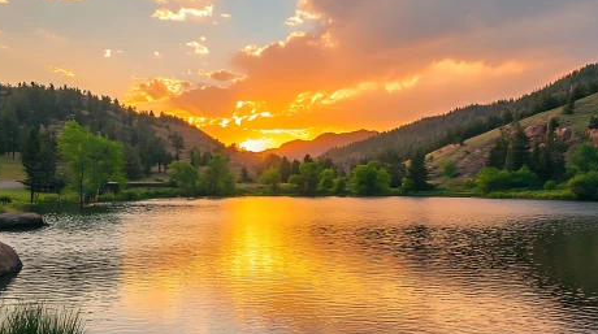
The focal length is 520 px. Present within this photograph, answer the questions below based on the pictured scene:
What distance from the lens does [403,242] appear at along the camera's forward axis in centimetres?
4278

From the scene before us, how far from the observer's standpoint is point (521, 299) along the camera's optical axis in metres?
22.8

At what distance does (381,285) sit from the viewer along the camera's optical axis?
25871 mm

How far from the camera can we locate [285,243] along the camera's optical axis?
4246 cm

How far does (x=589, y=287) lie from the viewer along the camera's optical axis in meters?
25.3

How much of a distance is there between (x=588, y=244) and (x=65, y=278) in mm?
37386

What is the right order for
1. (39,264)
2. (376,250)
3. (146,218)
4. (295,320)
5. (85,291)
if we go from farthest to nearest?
(146,218)
(376,250)
(39,264)
(85,291)
(295,320)

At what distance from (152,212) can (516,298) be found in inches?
2406

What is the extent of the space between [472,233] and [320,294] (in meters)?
30.0

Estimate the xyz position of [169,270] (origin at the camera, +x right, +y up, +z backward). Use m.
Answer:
(-7.42, -6.01, -29.43)

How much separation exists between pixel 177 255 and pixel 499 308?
71.7ft

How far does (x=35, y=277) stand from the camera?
26.6 meters

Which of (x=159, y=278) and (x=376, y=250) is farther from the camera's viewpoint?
(x=376, y=250)

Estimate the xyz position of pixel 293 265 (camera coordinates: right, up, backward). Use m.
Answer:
(-0.36, -6.18, -31.93)

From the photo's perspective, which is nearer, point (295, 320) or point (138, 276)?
point (295, 320)

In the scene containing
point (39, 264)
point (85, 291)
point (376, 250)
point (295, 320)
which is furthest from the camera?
point (376, 250)

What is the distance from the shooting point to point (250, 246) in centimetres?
4087

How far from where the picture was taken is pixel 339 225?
5821 cm

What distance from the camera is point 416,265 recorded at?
103 feet

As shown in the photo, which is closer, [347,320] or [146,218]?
[347,320]

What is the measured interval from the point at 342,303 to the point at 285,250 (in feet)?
55.2

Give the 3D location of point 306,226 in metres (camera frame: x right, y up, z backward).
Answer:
(0.80, -6.70, -57.11)

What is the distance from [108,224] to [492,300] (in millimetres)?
44617
